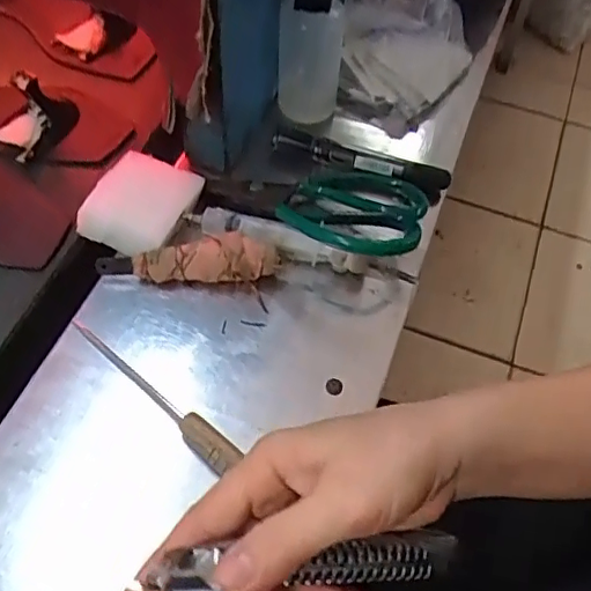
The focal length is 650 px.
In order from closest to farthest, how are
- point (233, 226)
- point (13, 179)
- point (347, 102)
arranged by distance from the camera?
point (233, 226), point (13, 179), point (347, 102)

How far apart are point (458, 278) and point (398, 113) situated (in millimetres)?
913

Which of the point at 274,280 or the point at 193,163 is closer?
the point at 274,280

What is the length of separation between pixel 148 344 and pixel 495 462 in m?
0.220

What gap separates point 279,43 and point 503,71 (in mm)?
1652

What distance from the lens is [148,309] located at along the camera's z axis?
1.398 feet

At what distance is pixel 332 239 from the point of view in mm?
428

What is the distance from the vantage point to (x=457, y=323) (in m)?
1.392

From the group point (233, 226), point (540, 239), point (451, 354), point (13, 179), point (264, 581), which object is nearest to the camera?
point (264, 581)

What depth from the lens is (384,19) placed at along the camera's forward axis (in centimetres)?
56.3

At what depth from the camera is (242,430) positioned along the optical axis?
1.265 feet

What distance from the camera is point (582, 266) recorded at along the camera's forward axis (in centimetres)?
150.4

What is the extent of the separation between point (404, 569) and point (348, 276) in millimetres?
211

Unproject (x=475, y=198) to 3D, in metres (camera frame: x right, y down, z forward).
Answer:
(0.580, -0.312, 2.096)

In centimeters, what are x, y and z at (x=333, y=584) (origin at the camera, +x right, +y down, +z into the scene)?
(1.6, 12.4, 28.0)

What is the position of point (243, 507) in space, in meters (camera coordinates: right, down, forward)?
(-0.023, 0.092, 0.284)

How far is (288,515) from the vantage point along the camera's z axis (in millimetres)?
261

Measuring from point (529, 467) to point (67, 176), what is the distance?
402mm

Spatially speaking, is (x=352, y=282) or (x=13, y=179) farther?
(x=13, y=179)

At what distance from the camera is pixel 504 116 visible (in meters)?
2.003

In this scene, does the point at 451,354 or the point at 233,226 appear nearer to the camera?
the point at 233,226

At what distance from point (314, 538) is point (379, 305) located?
0.225m

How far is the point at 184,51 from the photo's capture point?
0.420 metres
